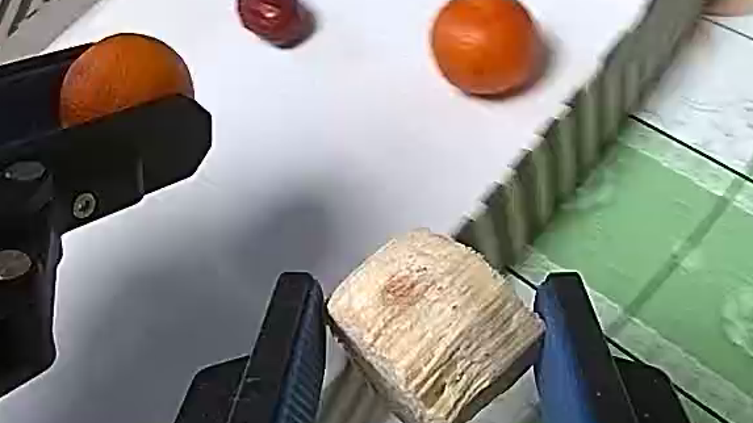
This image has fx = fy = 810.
Prompt: Does the beige chunk at (425, 313) measure less than 0.04 meters from side to side? Yes or no?
Response: yes

